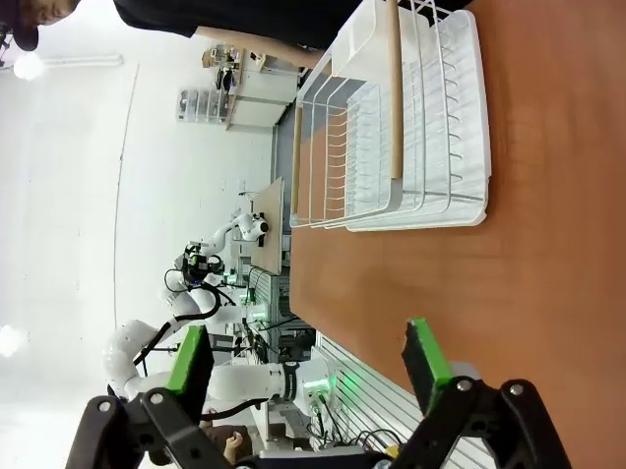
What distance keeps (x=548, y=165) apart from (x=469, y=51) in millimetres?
217

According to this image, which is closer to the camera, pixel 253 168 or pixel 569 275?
pixel 569 275

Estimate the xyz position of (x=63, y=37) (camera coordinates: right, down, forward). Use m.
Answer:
(-2.742, -2.186, 2.791)

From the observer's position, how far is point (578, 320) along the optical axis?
27.7 cm

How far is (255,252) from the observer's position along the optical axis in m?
2.60

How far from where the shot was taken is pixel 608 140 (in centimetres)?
24.5

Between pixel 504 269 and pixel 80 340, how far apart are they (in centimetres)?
394.4

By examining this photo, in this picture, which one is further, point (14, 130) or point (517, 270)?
point (14, 130)

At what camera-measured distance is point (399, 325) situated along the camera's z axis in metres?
0.62

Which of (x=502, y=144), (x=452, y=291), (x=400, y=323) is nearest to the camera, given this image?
(x=502, y=144)

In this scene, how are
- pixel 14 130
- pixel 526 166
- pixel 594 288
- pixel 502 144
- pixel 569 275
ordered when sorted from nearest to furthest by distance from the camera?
1. pixel 594 288
2. pixel 569 275
3. pixel 526 166
4. pixel 502 144
5. pixel 14 130

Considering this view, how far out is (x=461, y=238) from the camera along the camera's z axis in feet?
1.54

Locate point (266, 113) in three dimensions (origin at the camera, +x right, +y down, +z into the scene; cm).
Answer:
(-54.0, -140.1, 394.4)

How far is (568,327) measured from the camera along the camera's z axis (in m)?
0.29

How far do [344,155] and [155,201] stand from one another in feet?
10.35

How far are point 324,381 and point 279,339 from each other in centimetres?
107.2

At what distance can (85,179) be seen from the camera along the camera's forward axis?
10.435 ft

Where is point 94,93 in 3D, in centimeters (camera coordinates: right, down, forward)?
(-241.5, -157.4, 322.4)

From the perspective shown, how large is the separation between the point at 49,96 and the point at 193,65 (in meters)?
1.75

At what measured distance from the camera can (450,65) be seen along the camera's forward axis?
0.47 meters

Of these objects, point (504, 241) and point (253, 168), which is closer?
point (504, 241)

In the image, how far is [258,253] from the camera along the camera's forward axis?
247.3 centimetres

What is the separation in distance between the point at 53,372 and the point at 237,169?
10.239 ft
